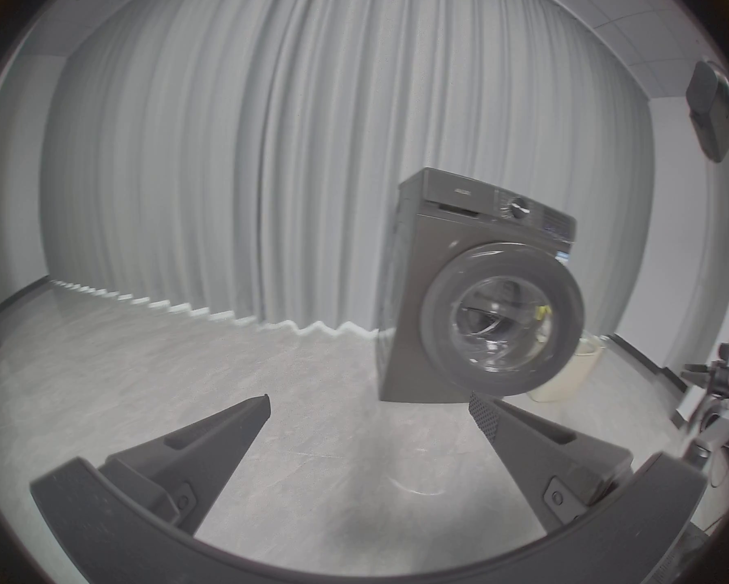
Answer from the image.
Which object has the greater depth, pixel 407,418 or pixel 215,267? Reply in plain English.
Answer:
Pixel 215,267, I'd say.
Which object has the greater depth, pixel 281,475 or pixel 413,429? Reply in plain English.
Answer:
Pixel 413,429, I'd say.
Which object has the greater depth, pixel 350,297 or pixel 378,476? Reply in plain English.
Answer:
Pixel 350,297, I'd say.
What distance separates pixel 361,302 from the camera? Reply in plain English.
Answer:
I'd estimate 47.1 inches.
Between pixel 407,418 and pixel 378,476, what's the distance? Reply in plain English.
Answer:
Just about 10.4 inches.
